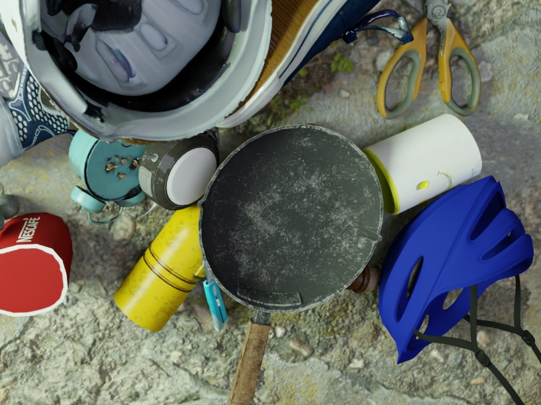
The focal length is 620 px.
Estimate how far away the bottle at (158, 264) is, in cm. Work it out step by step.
Edge pixels: (199, 208), (120, 310)
Actual size across the line of sight ≈ 14.7 cm
Size in the image = √((199 − 120)² + (310 − 208)²) = 129 px
Depth = focal length × actual size ÷ size in the image = 620 × 14.7 ÷ 129 = 70.7 cm
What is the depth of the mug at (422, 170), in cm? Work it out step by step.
Edge pixels: (379, 181), (475, 139)
Actual size across the line of sight ≈ 11.9 cm
Size in the image = √((475 − 379)² + (181 − 139)²) = 105 px
Depth = focal length × actual size ÷ size in the image = 620 × 11.9 ÷ 105 = 70.3 cm
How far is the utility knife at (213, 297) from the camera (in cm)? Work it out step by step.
Edge pixels: (206, 269), (221, 329)
Actual size across the line of sight ≈ 7.1 cm
Size in the image = √((221 − 206)² + (329 − 269)²) = 62 px
Depth = focal length × actual size ÷ size in the image = 620 × 7.1 ÷ 62 = 71.0 cm
